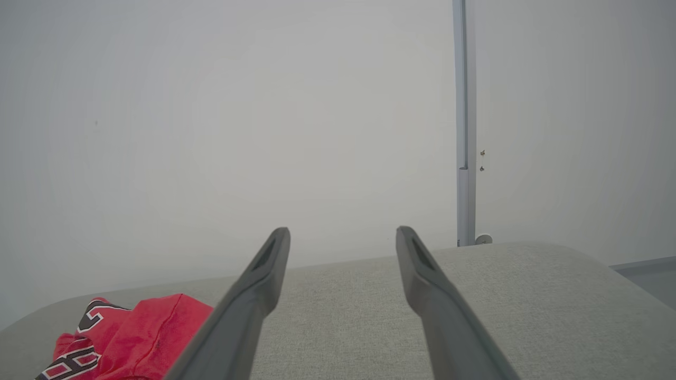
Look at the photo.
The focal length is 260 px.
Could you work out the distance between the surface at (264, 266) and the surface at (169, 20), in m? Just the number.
0.622
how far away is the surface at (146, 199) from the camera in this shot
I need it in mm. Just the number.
603
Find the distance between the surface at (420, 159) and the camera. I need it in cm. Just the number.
57.2
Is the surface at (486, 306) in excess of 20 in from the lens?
nope
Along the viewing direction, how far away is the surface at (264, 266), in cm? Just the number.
8.7
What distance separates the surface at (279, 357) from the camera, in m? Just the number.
0.292
